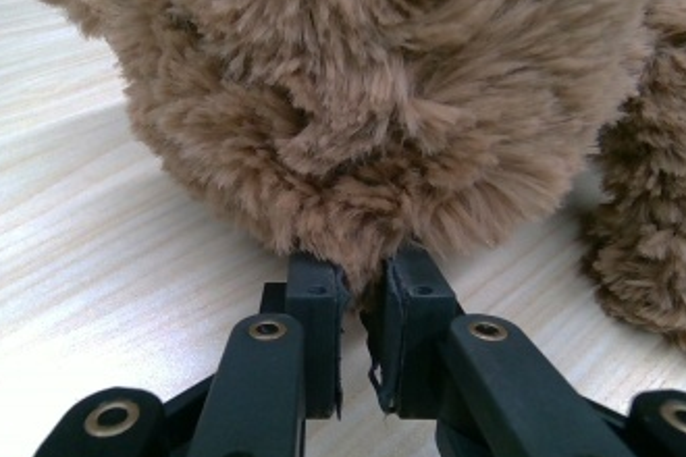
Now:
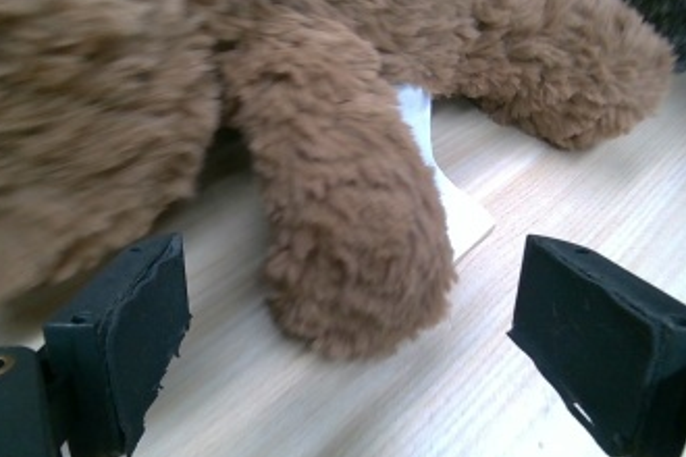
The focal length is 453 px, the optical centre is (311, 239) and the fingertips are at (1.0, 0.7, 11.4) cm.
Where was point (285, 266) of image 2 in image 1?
[670, 245]
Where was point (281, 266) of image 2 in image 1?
[662, 246]
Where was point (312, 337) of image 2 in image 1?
out of view
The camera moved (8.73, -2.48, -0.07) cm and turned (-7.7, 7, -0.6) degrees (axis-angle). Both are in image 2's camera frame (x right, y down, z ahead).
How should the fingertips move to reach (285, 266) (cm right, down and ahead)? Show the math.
In image 1: (670, 245)
Lens distortion: small
Corrected for the turn = (670, 245) rotated by (7.7, -7, 0.6) degrees = (590, 189)
Parallax in x = 590 - 285 = 305 px
Pixels from centre = 590 - 311 = 279 px
Depth = (focal length × move right - pixels from centre × move ahead) / parallax = (453 × 8.73 - 279 × (-0.07)) / 305 = (3954.69 - (-19.53)) / 305 = 3974.22 / 305 = 13.0 cm
Right of the camera = (x - centre x) × depth / focal length = (285 - 311) × 13.0 / 453 = -0.7 cm
Down from the camera = (y - centre y) × depth / focal length = (266 - 239) × 13.0 / 453 = 0.8 cm
Offset = (right, down, depth) - fingertips = (-0.7, 0.8, 13.0) - (1.0, 0.7, 11.4) = (-1.7, 0.1, 1.6) cm
Between the fingers? no
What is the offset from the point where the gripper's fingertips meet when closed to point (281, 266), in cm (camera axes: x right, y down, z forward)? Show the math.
In image 1: (662, 246)
Lens distortion: small
Corrected for the turn = (662, 246) rotated by (7.7, -7, 0.6) degrees = (583, 190)
Parallax in x = 583 - 281 = 302 px
Pixels from centre = 583 - 311 = 272 px
Depth = (focal length × move right - pixels from centre × move ahead) / parallax = (453 × 8.73 - 272 × (-0.07)) / 302 = (3954.69 - (-19.04)) / 302 = 3973.73 / 302 = 13.2 cm
Right of the camera = (x - centre x) × depth / focal length = (281 - 311) × 13.2 / 453 = -0.9 cm
Down from the camera = (y - centre y) × depth / focal length = (266 - 239) × 13.2 / 453 = 0.8 cm
Offset = (right, down, depth) - fingertips = (-0.9, 0.8, 13.2) - (1.0, 0.7, 11.4) = (-1.9, 0.1, 1.8) cm
Between the fingers? no
